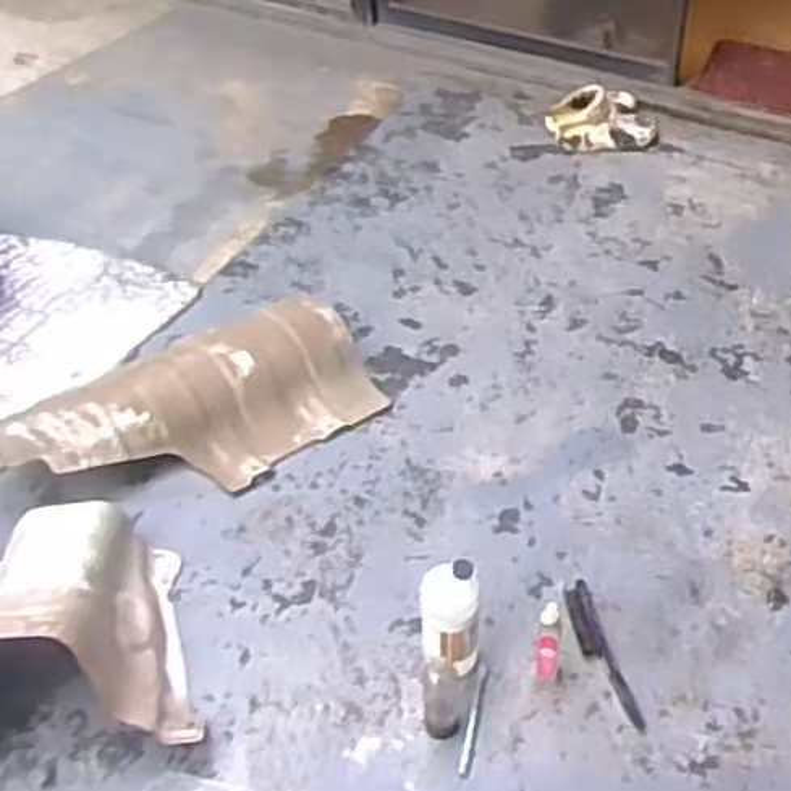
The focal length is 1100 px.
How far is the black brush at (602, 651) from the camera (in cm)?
173.6
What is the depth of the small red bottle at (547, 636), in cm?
163.8
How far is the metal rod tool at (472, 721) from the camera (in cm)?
163.4
